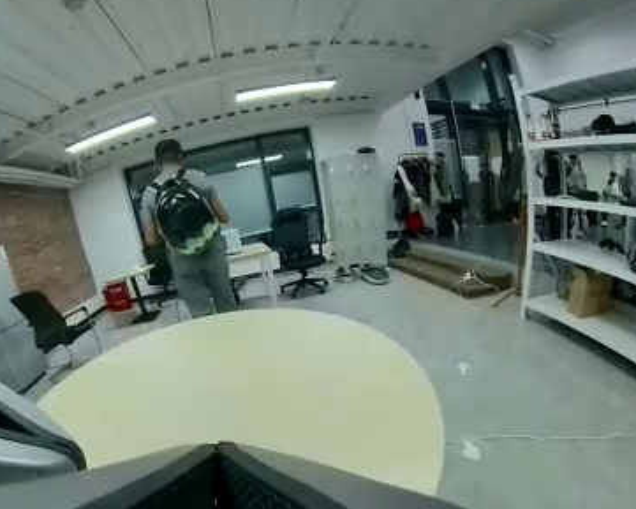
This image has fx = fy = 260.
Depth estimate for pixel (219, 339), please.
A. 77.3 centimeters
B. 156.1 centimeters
A.
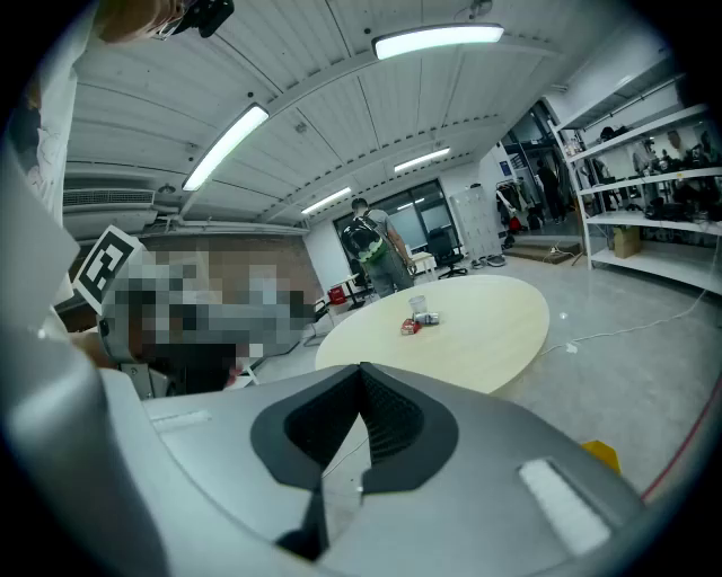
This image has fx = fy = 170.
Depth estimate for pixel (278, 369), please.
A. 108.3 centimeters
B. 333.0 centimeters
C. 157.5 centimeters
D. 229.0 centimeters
D.
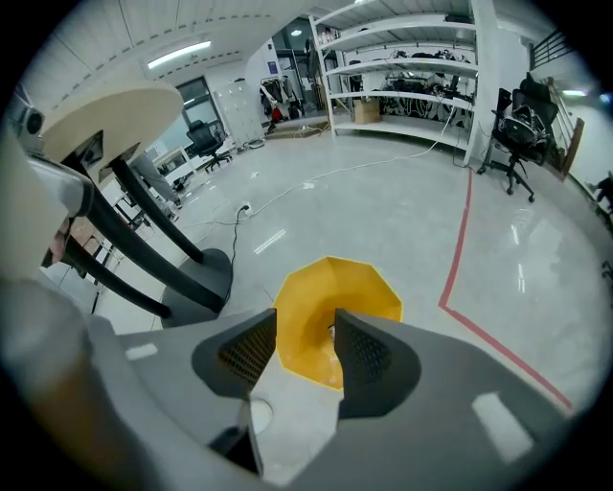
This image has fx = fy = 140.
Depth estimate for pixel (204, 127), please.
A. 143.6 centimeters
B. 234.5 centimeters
B.
